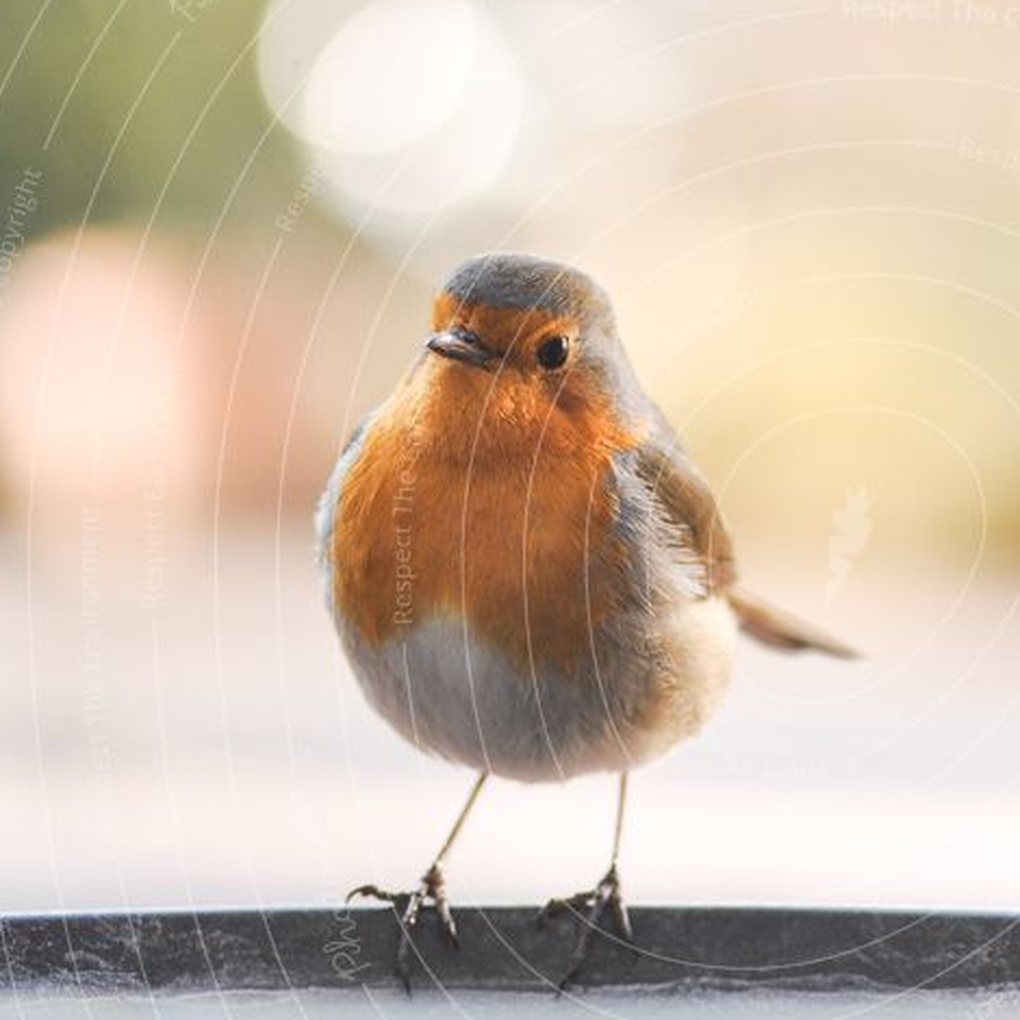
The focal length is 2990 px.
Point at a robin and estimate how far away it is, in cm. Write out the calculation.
Location: (532, 561)
Opposite edges: (500, 255), (571, 977)
Span in the image = √((571 − 500)² + (977 − 255)²) = 725 px
True span ≈ 12.8 cm
Distance = focal length × true span / span in the image = 2990 × 12.8 / 725 = 52.8 cm
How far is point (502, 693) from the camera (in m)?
0.523
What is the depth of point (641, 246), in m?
0.573
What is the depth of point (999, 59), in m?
0.649
